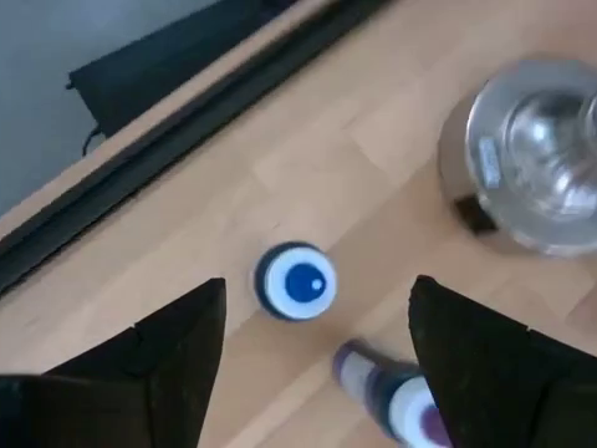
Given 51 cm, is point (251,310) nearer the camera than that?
Yes.
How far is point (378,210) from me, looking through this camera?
26.2 cm.
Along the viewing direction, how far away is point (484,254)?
27.1 cm.
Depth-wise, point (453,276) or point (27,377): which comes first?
Point (27,377).
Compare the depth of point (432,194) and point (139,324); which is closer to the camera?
Point (139,324).
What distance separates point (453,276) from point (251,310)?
13.2 cm.
